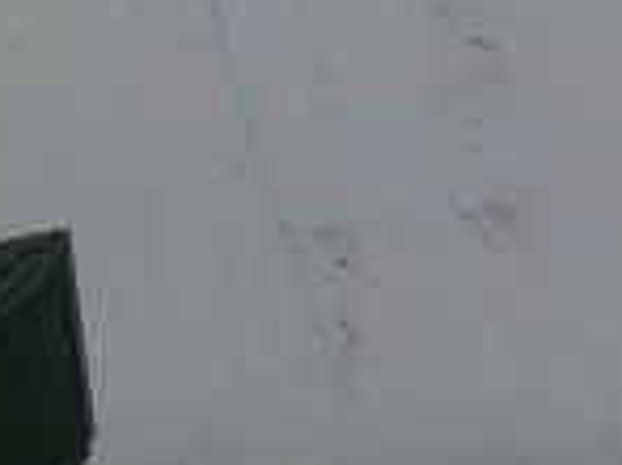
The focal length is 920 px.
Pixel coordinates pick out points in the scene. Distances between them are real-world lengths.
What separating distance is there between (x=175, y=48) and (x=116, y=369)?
0.282 feet

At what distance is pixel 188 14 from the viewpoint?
0.228 metres

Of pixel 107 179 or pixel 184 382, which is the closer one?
pixel 184 382

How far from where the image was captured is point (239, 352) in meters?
0.170

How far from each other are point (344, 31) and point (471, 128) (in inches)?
1.68

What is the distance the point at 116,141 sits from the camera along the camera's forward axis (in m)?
0.201

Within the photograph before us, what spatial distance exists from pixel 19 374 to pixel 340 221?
11.5 cm

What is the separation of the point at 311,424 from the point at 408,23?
113 mm

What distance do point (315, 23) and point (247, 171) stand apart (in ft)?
0.170

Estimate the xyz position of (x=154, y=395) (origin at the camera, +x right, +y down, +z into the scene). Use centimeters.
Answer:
(-2.6, 2.8, 16.4)

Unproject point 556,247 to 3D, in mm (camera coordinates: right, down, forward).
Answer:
(51, 3, 186)

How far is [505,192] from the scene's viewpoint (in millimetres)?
195

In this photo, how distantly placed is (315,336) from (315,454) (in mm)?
24

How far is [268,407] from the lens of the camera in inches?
6.41

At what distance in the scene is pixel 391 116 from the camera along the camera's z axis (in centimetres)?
20.9

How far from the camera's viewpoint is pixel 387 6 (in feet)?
0.767

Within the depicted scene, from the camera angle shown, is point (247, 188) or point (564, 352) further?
point (247, 188)

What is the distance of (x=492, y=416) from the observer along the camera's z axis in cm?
16.2

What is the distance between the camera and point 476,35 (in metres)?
0.228

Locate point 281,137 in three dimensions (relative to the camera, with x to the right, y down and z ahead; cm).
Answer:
(-0.6, -2.1, 20.3)

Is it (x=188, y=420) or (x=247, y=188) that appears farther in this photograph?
(x=247, y=188)
